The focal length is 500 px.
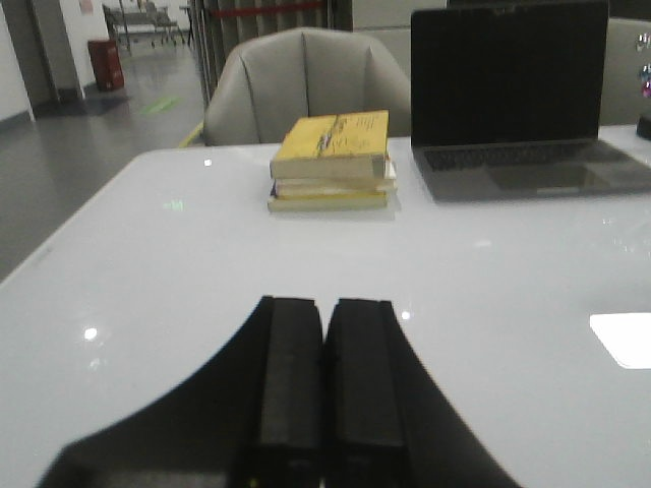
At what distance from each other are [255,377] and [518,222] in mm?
543

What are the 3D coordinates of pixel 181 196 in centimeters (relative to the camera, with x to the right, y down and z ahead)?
(-20.4, -3.5, 70.5)

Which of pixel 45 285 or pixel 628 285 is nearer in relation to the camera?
pixel 628 285

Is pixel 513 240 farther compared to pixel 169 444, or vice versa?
pixel 513 240

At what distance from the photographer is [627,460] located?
11.39 inches

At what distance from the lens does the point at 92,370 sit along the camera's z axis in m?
0.39

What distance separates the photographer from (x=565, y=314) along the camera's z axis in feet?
1.36

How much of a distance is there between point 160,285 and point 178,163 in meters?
0.39

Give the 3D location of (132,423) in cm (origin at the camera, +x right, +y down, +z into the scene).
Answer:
(-2.6, 2.7, 6.8)

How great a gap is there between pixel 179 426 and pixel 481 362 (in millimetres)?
338

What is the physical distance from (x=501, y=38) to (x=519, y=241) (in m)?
0.38

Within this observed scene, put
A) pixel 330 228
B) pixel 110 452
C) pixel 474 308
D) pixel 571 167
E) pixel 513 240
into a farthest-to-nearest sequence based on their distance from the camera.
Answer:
pixel 571 167 > pixel 330 228 > pixel 513 240 > pixel 474 308 > pixel 110 452

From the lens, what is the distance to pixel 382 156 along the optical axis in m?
0.61

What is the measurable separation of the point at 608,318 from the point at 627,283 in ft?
0.21

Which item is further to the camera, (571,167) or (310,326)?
(571,167)

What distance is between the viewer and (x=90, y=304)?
469mm

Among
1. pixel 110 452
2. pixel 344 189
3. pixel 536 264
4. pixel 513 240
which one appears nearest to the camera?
pixel 110 452

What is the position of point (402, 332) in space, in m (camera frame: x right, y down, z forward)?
(0.016, 0.023, 0.103)

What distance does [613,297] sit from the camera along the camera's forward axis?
0.43 metres

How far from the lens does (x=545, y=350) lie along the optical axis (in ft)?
1.24

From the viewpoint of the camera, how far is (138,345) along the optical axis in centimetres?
41.0

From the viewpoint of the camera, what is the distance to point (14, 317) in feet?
1.50

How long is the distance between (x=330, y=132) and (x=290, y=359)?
637mm
